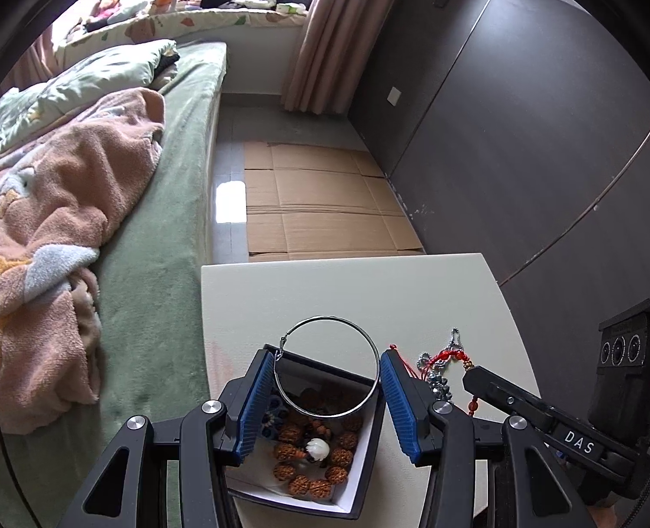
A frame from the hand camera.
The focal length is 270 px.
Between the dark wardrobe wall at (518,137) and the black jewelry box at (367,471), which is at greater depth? The dark wardrobe wall.
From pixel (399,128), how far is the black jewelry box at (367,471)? 1.312 metres.
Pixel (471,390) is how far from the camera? 0.147 metres.
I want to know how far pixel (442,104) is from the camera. 0.854 metres.
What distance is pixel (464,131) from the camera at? 0.782 metres.
